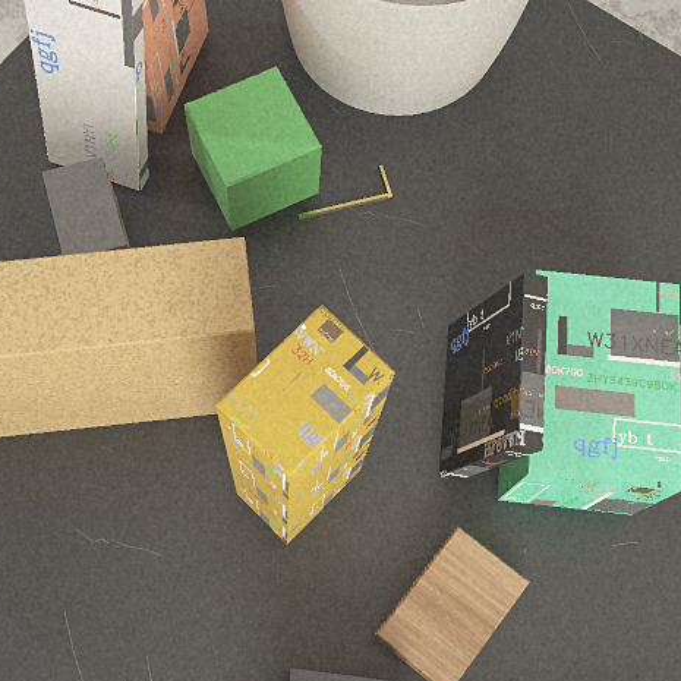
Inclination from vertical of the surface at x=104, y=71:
15 deg
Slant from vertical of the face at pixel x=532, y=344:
74 deg
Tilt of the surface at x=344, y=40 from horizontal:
87 deg
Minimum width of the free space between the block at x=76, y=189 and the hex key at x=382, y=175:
3.4 in
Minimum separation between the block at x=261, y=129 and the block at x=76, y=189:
1.8 in
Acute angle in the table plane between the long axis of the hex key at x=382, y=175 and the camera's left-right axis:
16 deg
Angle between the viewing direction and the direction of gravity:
19 deg
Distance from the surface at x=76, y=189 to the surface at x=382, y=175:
6.2 in
